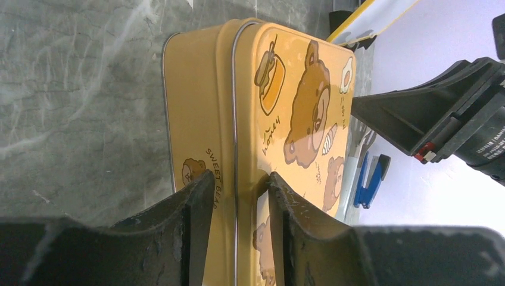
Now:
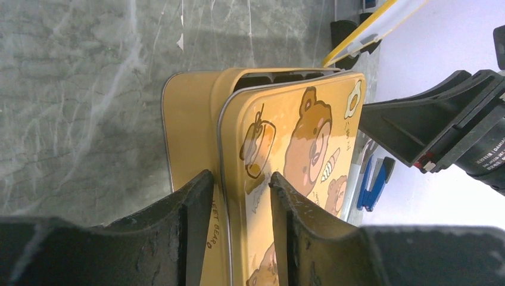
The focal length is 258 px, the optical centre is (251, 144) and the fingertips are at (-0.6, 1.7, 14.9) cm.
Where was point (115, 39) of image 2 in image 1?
out of view
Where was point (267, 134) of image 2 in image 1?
[278, 72]
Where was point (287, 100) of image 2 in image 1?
[295, 43]
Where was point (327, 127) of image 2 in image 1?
[326, 94]
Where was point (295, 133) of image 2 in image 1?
[301, 85]
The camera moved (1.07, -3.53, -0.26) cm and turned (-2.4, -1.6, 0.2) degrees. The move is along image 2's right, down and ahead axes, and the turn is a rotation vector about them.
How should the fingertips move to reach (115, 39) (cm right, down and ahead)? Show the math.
Same point in image 1: out of view, so can't triangulate
Depth ≈ 13.6 cm
Right of the camera = (x - centre x) * depth / focal length = (115 - 251) * 13.6 / 258 = -7.2 cm
Down from the camera = (y - centre y) * depth / focal length = (39 - 144) * 13.6 / 258 = -5.5 cm
Offset = (right, down, depth) - fingertips = (-7.2, -5.5, 13.6) - (-0.6, 1.7, 14.9) = (-6.6, -7.2, -1.3) cm
Would closing now pinch that exact spot? no
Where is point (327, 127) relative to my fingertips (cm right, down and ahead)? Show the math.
Same point in image 1: (326, 94)
Lens distortion: small
Without the rotation = (326, 94) rotated by (2.4, 1.6, -0.2) degrees = (334, 82)
Shift in y = 82 - 127 = -45 px
Pixels from centre = 82 - 144 = -62 px
Depth = (focal length * move down - pixels from centre * move ahead) / shift = (258 * (-3.53) - (-62) * (-0.26)) / (-45) = (-910.74 - 16.12) / (-45) = -926.86 / (-45) = 20.6 cm
Right of the camera = (x - centre x) * depth / focal length = (327 - 251) * 20.6 / 258 = 6.1 cm
Down from the camera = (y - centre y) * depth / focal length = (127 - 144) * 20.6 / 258 = -1.4 cm
Offset = (right, down, depth) - fingertips = (6.1, -1.4, 20.6) - (-0.6, 1.7, 14.9) = (6.7, -3.1, 5.7) cm
Would closing now pinch that exact spot? no
